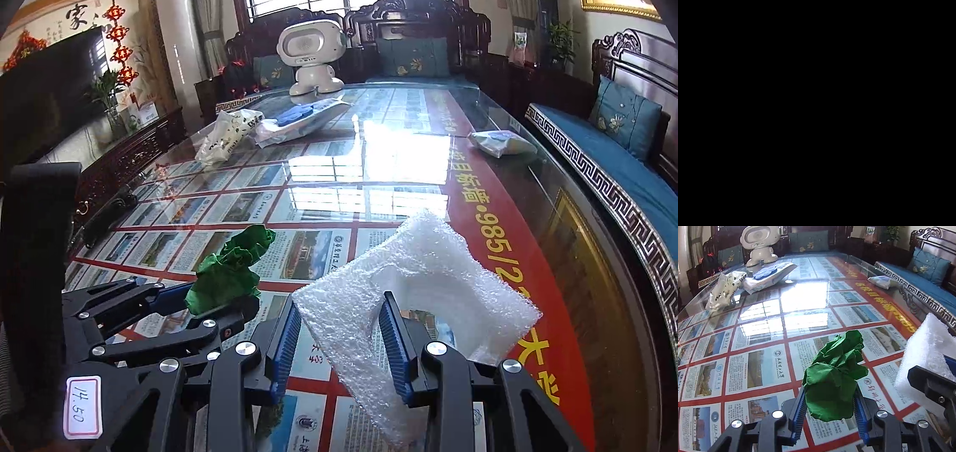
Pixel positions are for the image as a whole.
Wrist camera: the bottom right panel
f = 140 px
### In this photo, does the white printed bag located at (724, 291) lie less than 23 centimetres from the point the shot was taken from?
no

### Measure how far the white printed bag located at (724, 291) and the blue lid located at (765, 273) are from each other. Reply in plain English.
Best guess: 15.0 centimetres.

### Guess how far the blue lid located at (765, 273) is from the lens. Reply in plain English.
40.1 centimetres from the camera.

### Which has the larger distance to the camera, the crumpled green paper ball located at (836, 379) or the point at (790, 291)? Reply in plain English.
The point at (790, 291) is the farther one.

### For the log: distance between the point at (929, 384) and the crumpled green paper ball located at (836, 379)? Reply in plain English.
About 6.6 centimetres apart.

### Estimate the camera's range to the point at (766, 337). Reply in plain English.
Somewhere near 22.8 centimetres.

